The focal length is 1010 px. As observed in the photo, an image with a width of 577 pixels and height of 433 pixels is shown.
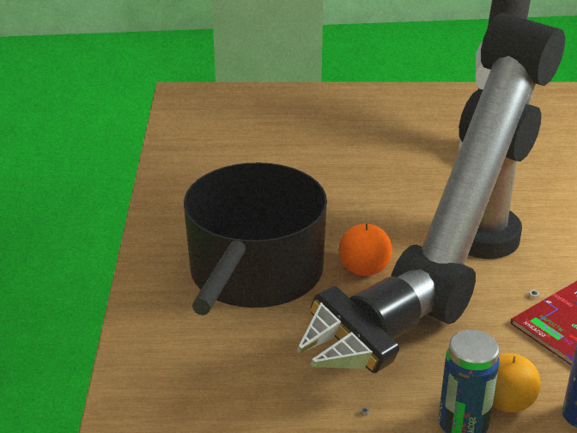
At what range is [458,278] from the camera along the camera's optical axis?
1.297 metres

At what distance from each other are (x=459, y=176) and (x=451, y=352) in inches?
11.62

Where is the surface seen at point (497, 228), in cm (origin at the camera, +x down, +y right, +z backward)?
(1.8, 30.8, -147.8)

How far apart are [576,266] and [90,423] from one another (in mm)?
730

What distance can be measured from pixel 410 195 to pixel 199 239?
0.417 meters

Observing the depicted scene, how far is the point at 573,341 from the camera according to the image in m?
1.318

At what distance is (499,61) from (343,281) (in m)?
0.376

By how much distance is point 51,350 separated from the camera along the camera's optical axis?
2.690m

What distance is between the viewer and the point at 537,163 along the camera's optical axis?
170.8 cm

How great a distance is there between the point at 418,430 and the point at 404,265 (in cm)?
23.0

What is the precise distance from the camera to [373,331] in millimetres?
1221

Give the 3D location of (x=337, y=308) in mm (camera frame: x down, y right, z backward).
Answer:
(113, 59, -1232)

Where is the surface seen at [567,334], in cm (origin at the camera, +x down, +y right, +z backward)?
(15.7, 37.1, -133.0)

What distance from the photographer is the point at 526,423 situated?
1.210m

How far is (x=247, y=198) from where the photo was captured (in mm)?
1518

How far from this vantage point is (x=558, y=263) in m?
1.476

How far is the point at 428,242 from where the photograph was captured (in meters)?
1.337
